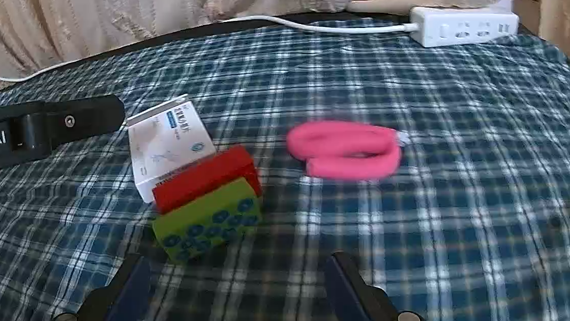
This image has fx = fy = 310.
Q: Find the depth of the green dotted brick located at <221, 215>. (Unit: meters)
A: 0.174 meters
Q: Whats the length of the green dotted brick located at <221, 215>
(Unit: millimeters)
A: 61 millimeters
